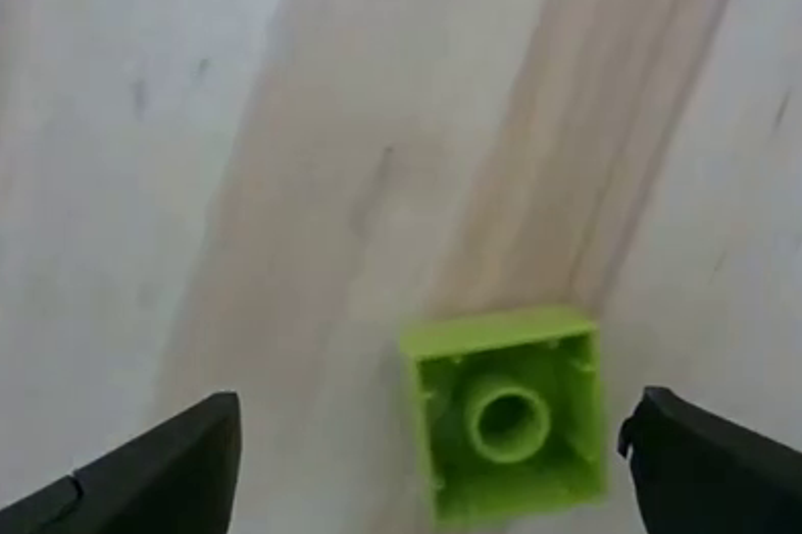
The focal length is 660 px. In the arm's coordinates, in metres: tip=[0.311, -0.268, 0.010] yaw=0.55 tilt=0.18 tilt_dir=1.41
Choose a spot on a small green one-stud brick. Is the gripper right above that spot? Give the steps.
Small green one-stud brick: pixel (500, 365)
Where the gripper would land: (424, 400)
Gap right in the picture ≈ 0.014 m
Gap up in the picture ≈ 0.006 m
Picture right, in the arm's axes = (cos(yaw), sin(yaw)) = (cos(0.55), sin(0.55)) = (0.853, 0.523)
Picture up, in the arm's axes = (-sin(yaw), cos(yaw)) = (-0.523, 0.853)
Move = gap right × picture right + gap up × picture up = 0.014 × (0.853, 0.523) + 0.006 × (-0.523, 0.853) = (0.009, 0.012) m
Goal = tip + move = (0.311, -0.268) + (0.009, 0.012) = (0.320, -0.256) m
Length of the move = √(0.009² + 0.012²) = 0.015 m
Lined up (within 0.02 m)? 0.015 < 0.02, so yes
